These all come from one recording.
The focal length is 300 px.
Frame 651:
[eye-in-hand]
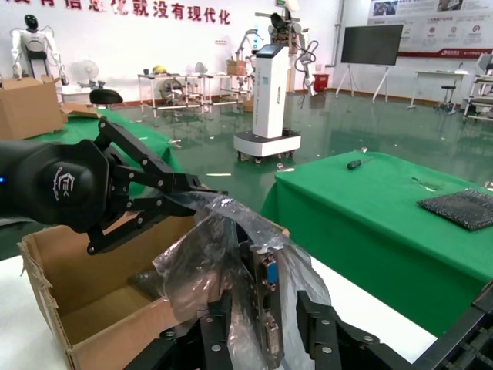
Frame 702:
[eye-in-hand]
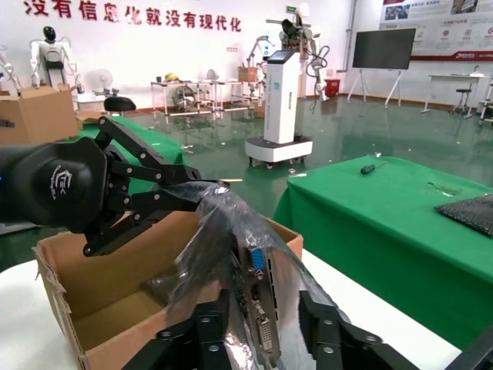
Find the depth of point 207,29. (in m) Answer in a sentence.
The estimated depth of point 207,29 from the camera is 5.81 meters.
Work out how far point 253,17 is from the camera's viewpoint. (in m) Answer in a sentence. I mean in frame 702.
The picture puts point 253,17 at a depth of 6.14 meters.
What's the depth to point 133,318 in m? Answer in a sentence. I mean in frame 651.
Judging by eye, point 133,318 is 0.31 meters from the camera.
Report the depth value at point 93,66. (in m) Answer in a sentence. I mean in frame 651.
In camera coordinates, point 93,66 has a depth of 5.06 meters.
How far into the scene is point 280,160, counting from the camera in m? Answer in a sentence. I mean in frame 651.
Judging by eye, point 280,160 is 3.43 meters from the camera.
